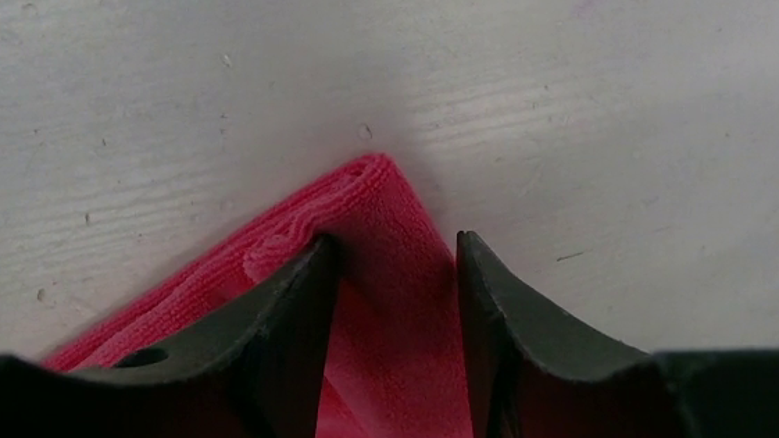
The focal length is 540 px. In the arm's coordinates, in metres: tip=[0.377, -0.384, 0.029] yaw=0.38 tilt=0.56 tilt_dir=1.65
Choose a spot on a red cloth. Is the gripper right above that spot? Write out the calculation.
Red cloth: pixel (395, 415)
Where the gripper would land: (397, 238)
Offset right in the image ≈ -0.002 m
Offset up in the image ≈ -0.054 m
Image right, in the arm's axes = (cos(yaw), sin(yaw)) = (cos(0.38), sin(0.38)) = (0.929, 0.371)
Image up, in the arm's axes = (-sin(yaw), cos(yaw)) = (-0.371, 0.929)
Move = offset right * image right + offset up * image up = -0.002 * (0.929, 0.371) + (-0.054) * (-0.371, 0.929) = (0.018, -0.051) m
New position = tip + move = (0.377, -0.384) + (0.018, -0.051) = (0.395, -0.435) m
Length of the move = sqrt(0.018^2 + (-0.051)^2) = 0.054 m
Lined up (within 0.02 m)? 0.054 >= 0.02, so no
